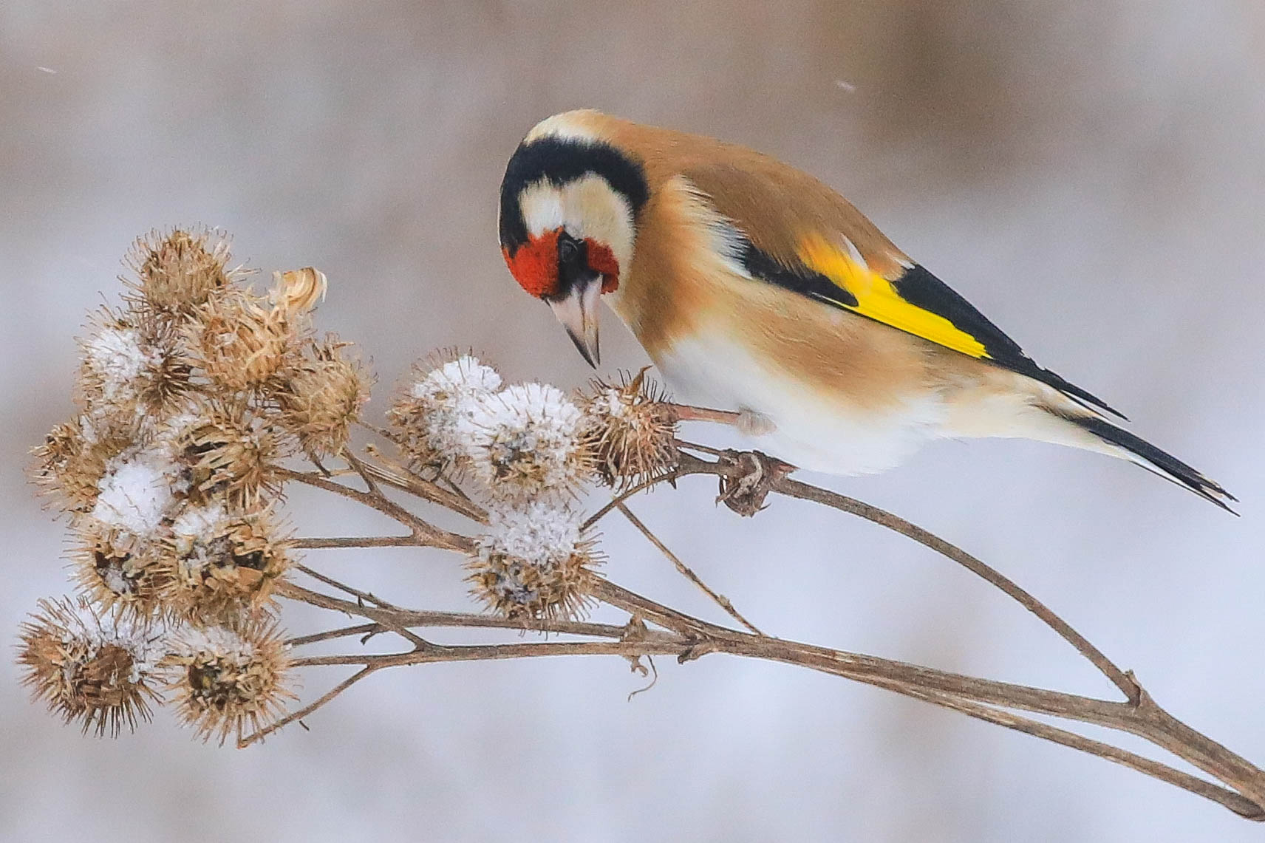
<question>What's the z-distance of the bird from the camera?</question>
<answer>219 millimetres.</answer>
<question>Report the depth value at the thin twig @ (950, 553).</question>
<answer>191 millimetres.</answer>
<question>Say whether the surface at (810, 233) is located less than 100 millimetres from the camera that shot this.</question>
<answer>No.</answer>
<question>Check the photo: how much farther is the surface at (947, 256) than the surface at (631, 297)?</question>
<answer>72 millimetres.</answer>
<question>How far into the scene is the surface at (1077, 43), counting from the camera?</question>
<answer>289 millimetres.</answer>
